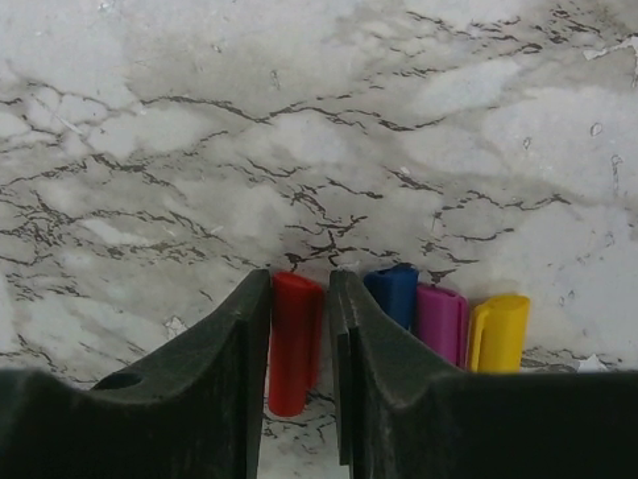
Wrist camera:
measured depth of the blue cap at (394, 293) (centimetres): 14
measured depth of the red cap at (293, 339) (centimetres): 15
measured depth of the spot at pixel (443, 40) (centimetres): 14
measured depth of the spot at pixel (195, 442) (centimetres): 6
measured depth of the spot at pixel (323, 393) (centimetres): 16
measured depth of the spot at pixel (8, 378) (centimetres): 4
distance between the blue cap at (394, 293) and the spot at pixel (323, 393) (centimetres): 4
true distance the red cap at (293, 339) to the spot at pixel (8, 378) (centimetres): 12
